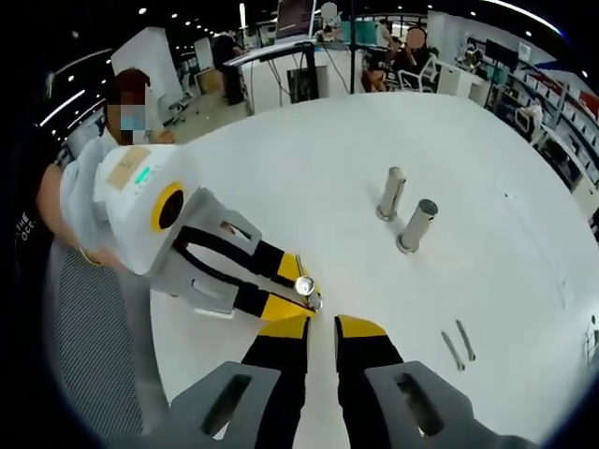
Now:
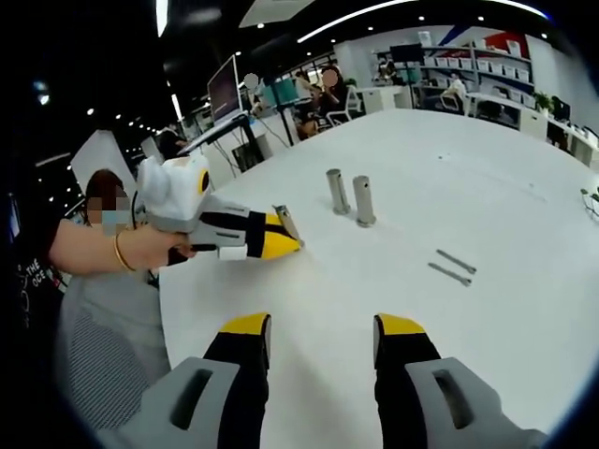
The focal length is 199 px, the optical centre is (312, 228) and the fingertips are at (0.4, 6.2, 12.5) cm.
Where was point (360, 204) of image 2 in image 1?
[412, 227]
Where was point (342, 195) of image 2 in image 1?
[395, 199]
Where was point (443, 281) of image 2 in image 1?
[445, 357]
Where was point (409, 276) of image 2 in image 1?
[418, 337]
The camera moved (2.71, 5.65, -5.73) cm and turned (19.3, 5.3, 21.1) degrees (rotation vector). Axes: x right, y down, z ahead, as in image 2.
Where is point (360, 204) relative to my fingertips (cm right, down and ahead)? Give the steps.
Match in image 1: (412, 227)
Lens distortion: small
Without the rotation = (412, 227) rotated by (-19.3, -5.3, -21.1) degrees = (398, 260)
Shift in y = 260 − 204 = 56 px
Pixels from centre = 260 − 228 = 32 px
Depth = (focal length × move down − pixels from centre × move ahead) ÷ shift = (199 × 5.65 − 32 × (-5.73)) ÷ 56 = (1124.35 − (-183.36)) ÷ 56 = 1307.71 ÷ 56 = 23.4 cm
Right of the camera ≈ 5.9 cm
Down from the camera ≈ -2.9 cm
From the fingertips = (right, down, depth) − fingertips = (5.9, -2.9, 23.4) − (0.4, 6.2, 12.5) = (5.5, -9.1, 10.9) cm
Would closing now pinch that exact spot? no
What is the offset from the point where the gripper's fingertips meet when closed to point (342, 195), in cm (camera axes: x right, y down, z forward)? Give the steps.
Match in image 1: (395, 199)
Lens distortion: small
Without the rotation = (395, 199) rotated by (-19.3, -5.3, -21.1) degrees = (370, 241)
Shift in y = 241 − 195 = 46 px
Pixels from centre = 241 − 228 = 13 px
Depth = (focal length × move down − pixels from centre × move ahead) ÷ shift = (199 × 5.65 − 13 × (-5.73)) ÷ 46 = (1124.35 − (-74.49)) ÷ 46 = 1198.84 ÷ 46 = 26.1 cm
Right of the camera = (x − centre x) × depth ÷ focal length = (342 − 312) × 26.1 ÷ 199 = 3.9 cm
Down from the camera = (y − centre y) × depth ÷ focal length = (195 − 228) × 26.1 ÷ 199 = -4.3 cm
From the fingertips = (right, down, depth) − fingertips = (3.9, -4.3, 26.1) − (0.4, 6.2, 12.5) = (3.5, -10.5, 13.6) cm
Would closing now pinch that exact spot? no
